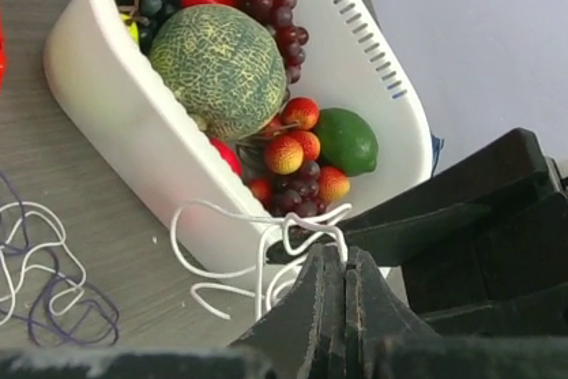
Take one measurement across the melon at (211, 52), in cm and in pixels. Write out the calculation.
Actual size: about 11.6 cm
Edges: (176, 12), (269, 119)
Apparent size = sqrt((269 - 176)^2 + (119 - 12)^2) = 142 px
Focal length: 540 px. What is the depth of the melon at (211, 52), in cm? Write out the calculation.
Depth = focal length * actual size / apparent size = 540 * 11.6 / 142 = 44.1 cm
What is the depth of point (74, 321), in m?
0.397
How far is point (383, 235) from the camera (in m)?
0.229
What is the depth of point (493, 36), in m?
0.814
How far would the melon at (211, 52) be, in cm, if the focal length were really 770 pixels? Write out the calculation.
Depth = focal length * actual size / apparent size = 770 * 11.6 / 142 = 62.9 cm
